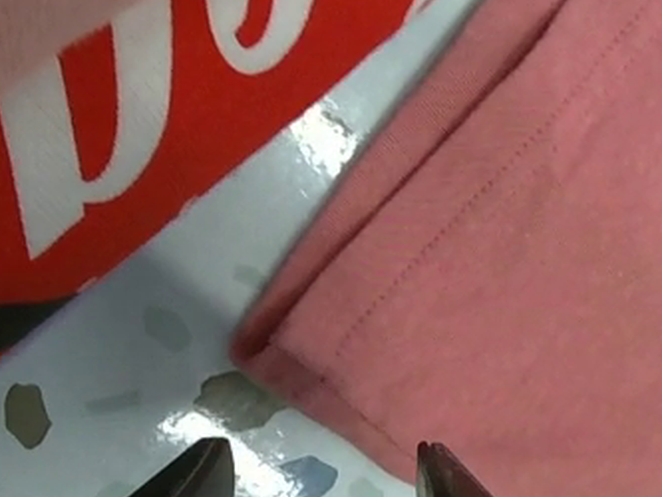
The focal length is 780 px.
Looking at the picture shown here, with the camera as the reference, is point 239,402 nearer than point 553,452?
Yes

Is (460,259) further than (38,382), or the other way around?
(460,259)

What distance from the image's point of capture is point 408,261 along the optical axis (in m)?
0.168

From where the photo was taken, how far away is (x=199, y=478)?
0.118 metres

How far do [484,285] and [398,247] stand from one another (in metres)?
0.024

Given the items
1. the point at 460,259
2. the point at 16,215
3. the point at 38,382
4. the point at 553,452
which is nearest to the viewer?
the point at 16,215

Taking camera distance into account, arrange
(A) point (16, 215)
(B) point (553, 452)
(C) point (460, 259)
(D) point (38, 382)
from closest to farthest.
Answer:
(A) point (16, 215) → (D) point (38, 382) → (C) point (460, 259) → (B) point (553, 452)

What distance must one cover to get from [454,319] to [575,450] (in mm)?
55

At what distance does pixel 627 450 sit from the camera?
0.201m

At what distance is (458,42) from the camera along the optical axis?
16.1 cm

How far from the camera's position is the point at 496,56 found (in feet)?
0.538

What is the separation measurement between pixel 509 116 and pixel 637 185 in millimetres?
39

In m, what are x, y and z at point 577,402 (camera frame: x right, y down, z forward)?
(0.063, 0.039, 0.192)

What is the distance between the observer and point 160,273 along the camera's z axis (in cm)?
15.4

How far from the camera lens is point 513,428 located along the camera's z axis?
0.188 metres

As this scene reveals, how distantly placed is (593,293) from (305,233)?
74 mm

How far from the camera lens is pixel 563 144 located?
0.173 metres

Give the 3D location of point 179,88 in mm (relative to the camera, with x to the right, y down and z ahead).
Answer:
(-15, -16, 82)

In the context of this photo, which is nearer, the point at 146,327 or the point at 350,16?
the point at 350,16

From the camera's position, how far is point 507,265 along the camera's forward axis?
0.579 ft

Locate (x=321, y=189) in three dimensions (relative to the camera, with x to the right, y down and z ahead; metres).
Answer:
(-0.002, -0.012, 0.160)

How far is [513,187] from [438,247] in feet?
0.071

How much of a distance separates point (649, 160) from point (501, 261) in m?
0.043
